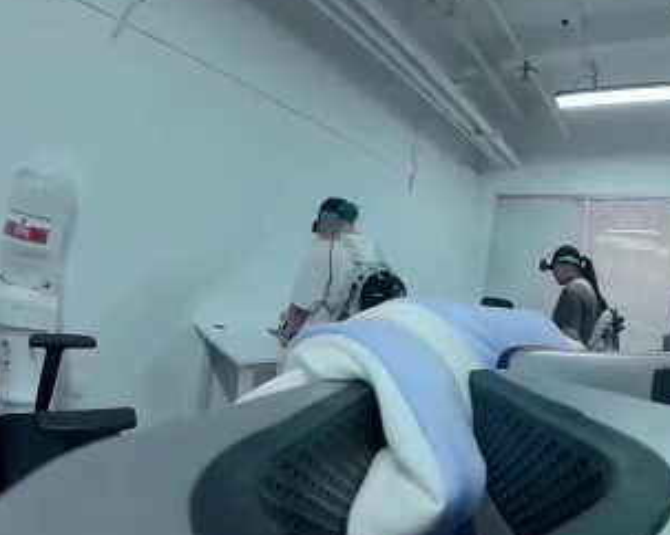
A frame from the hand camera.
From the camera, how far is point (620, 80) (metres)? 2.089 m
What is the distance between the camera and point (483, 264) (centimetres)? 330.3 cm
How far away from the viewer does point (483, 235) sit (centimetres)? 335.5 cm
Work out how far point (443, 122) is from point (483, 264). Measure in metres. 1.550 m
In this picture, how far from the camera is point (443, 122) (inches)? 115.1 in
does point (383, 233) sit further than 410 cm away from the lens no
